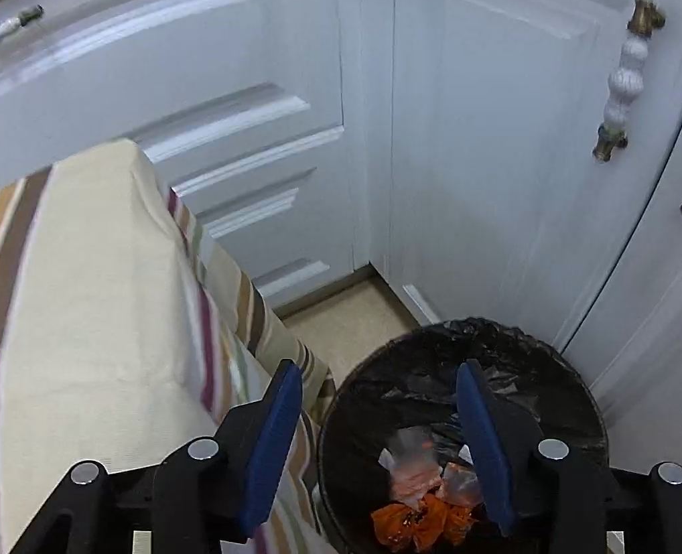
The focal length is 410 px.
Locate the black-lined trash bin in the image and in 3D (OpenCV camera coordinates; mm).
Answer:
(569,377), at (227, 103, 362)

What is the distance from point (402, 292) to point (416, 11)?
46.7cm

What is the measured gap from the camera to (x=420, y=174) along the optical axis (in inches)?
20.12

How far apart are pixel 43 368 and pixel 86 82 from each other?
0.352 metres

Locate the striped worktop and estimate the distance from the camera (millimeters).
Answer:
[65,305], 165 millimeters

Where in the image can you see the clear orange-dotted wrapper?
(413, 463)

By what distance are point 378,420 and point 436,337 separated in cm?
10.2

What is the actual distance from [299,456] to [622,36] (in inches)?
14.62

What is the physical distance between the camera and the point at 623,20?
0.596ft

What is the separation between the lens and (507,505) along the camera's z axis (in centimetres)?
6.4

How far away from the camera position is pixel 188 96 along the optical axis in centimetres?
42.5

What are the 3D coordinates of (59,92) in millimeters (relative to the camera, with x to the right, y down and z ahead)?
(-308, -192, 335)

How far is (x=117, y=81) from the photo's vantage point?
1.202ft

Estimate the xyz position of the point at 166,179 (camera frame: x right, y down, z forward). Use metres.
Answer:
(-0.225, -0.122, 0.485)

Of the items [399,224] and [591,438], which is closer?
[591,438]

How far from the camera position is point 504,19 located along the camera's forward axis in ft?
0.903

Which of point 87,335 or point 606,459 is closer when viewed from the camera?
point 87,335

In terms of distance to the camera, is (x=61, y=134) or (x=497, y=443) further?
(x=61, y=134)

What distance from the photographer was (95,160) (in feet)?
0.841

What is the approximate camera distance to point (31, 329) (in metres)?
0.157
